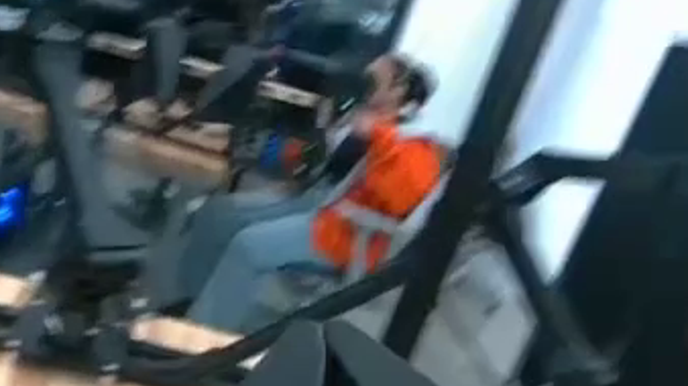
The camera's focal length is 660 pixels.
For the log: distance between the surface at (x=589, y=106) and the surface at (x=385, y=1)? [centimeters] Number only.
135.3
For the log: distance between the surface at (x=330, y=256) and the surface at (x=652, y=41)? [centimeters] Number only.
254.5
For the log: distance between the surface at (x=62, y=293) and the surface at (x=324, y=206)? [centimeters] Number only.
162.8
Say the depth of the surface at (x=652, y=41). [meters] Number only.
3.894
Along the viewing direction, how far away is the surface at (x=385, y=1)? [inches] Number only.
163.7
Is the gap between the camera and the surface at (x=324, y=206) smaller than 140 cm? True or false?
false
